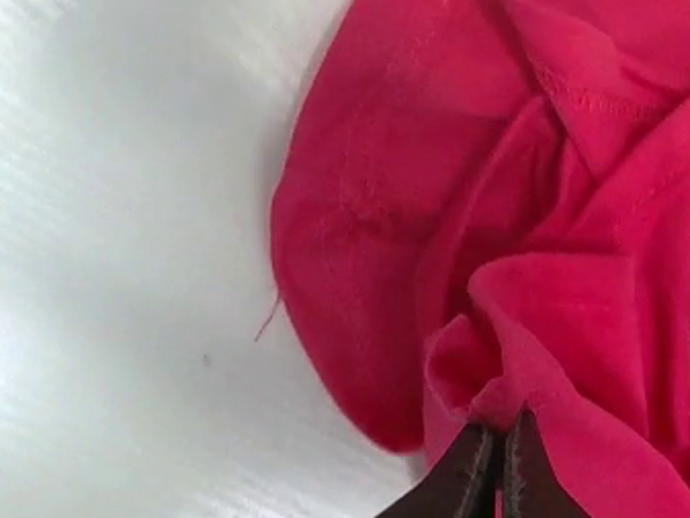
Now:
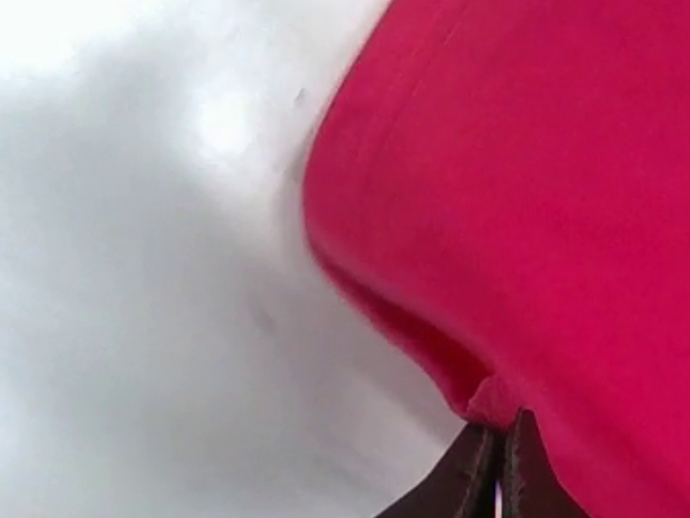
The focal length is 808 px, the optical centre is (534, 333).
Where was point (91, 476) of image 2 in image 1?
out of view
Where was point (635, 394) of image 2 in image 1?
out of view
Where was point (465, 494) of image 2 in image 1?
on the gripper
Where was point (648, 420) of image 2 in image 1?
out of view
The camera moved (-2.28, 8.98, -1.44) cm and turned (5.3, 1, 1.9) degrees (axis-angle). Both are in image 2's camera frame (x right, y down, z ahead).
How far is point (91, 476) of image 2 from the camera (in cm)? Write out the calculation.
Match in image 1: out of view, so can't triangulate
Depth ≈ 20.9 cm
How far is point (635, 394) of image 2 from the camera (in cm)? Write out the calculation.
Match in image 1: out of view, so can't triangulate
Depth ≈ 28.1 cm
